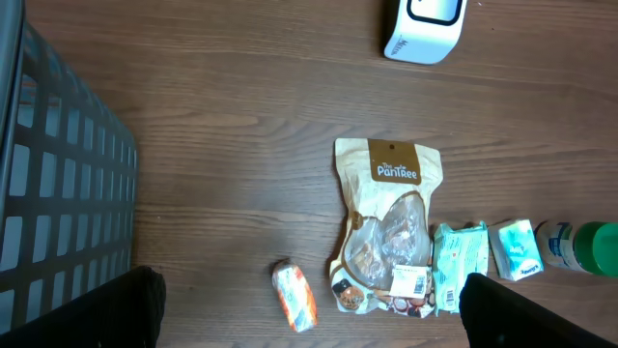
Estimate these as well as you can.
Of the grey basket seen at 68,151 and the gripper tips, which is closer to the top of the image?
The grey basket seen at 68,151
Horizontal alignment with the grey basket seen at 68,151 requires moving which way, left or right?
Left
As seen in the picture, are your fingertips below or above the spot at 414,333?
Above
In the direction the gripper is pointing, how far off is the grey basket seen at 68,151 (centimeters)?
Approx. 11.4 cm
